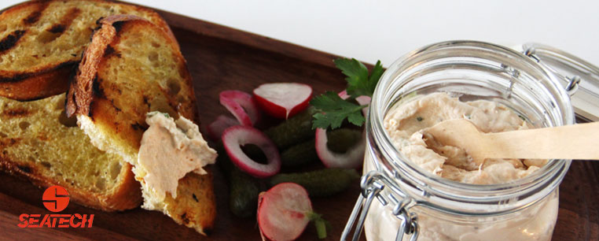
Longest visible extent of the bread with spread near <134, 92>? Looks like 0.120 metres.
Length of the cornichon near <319, 180> (longest side)? Around 0.046 metres, longest side.
Estimate the green herb sprig's real width, not how big it looks in the image. Around 0.034 metres, I'd say.
